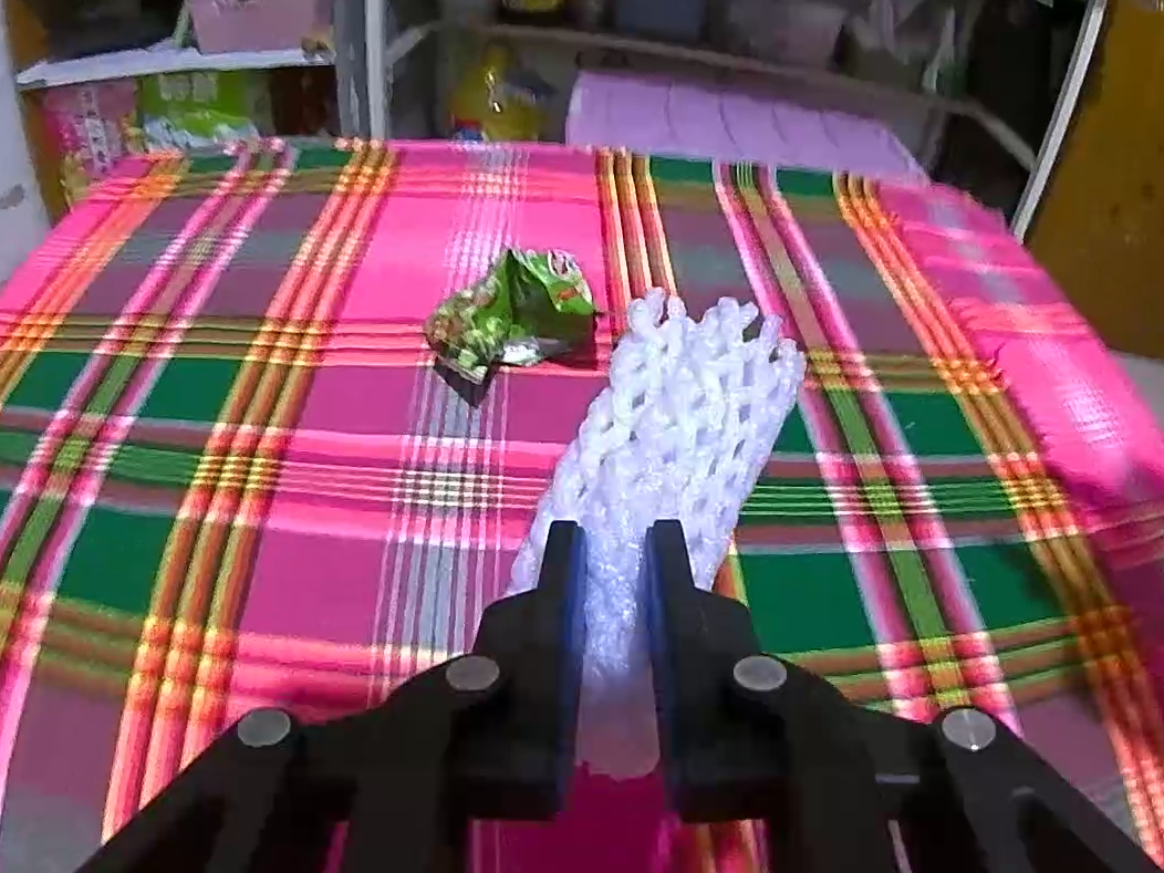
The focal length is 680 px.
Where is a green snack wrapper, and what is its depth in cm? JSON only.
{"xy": [531, 305], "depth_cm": 22.5}
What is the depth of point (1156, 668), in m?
0.164
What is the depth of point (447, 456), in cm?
21.1
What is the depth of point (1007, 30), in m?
1.018
